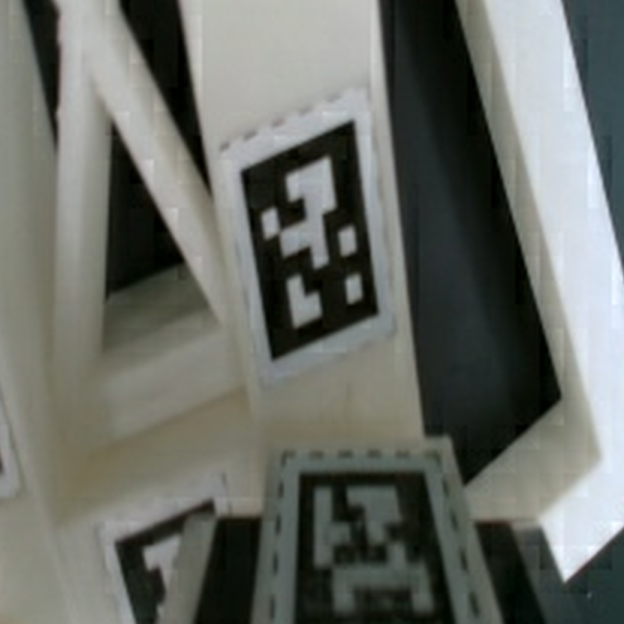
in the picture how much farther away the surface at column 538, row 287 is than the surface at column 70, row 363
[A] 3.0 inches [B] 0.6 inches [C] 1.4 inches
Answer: A
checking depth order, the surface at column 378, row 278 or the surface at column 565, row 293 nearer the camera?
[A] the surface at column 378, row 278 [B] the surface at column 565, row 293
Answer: A
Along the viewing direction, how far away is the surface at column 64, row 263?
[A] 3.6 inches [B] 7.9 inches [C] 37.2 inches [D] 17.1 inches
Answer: A
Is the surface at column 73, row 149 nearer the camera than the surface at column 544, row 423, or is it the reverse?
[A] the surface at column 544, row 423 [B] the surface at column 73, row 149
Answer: B
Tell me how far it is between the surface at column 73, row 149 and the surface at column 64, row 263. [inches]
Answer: 0.5 inches
